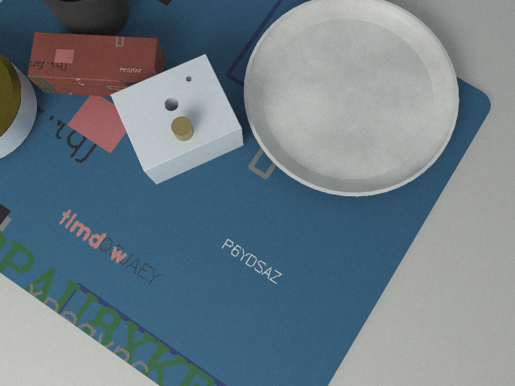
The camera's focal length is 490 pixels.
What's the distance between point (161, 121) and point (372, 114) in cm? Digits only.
16.2
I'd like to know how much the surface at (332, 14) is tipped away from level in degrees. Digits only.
23
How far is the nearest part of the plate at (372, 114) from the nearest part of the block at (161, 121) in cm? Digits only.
0.9
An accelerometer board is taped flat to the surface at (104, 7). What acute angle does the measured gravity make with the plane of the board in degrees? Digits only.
1
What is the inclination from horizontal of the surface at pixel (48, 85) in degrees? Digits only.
90
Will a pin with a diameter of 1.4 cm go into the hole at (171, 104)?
nope
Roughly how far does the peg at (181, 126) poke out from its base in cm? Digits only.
1.1
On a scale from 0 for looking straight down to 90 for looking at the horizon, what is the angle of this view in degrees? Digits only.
11
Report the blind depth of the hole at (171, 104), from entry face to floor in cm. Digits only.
1.6
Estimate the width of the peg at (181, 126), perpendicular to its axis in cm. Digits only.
1.4
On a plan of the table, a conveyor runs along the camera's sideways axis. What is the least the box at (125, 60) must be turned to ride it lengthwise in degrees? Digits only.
3
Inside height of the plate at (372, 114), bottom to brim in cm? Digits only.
1.1
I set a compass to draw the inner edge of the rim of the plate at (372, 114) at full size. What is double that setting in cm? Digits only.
15.9
